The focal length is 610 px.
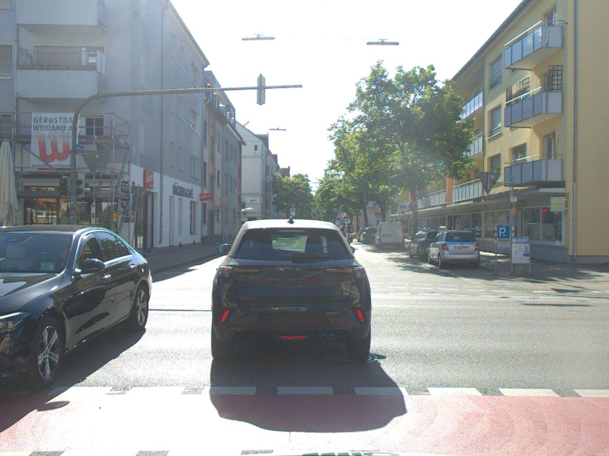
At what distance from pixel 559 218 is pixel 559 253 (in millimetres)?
1590

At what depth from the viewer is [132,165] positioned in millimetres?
26199

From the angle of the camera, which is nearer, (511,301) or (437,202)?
(511,301)

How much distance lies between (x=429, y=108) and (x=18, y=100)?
1974cm

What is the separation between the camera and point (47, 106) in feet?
85.8

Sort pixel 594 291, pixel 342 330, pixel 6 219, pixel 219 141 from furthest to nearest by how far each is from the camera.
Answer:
pixel 219 141
pixel 6 219
pixel 594 291
pixel 342 330

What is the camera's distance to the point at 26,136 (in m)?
26.1

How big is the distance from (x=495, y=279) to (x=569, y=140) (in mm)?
9824

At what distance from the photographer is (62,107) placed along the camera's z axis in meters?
26.1

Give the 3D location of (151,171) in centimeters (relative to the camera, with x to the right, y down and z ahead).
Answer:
(-722, -256, 2911)

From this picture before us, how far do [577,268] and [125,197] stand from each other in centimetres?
1779

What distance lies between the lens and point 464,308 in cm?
1118

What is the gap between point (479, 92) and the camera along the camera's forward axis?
44834 millimetres

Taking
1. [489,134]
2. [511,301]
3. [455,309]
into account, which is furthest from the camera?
[489,134]

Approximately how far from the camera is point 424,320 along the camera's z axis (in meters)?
9.69

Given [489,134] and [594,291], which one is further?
[489,134]

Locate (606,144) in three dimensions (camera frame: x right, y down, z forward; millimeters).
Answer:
(12871, -3381, 25910)

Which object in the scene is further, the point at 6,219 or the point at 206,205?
the point at 206,205

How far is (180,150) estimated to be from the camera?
120 feet

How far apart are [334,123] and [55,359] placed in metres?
63.7

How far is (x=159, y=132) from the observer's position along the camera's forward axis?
101 ft

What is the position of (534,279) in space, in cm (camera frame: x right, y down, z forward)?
(720, 152, 1911)

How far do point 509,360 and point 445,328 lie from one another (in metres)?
2.08
